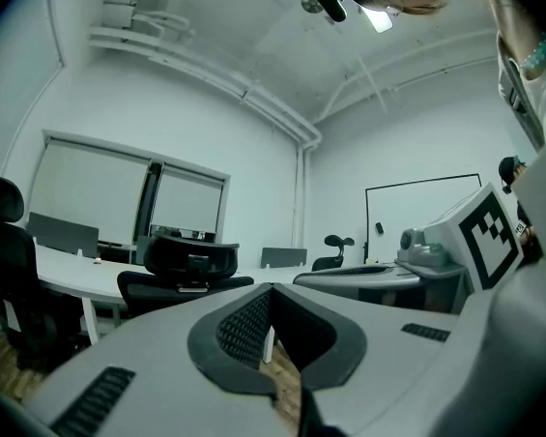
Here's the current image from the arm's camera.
* **sensor-to-point at (297, 144) distance:** 231 cm.
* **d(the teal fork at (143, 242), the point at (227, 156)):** Not in view.
* **distance from camera to the chair at (187, 264):** 37 cm.
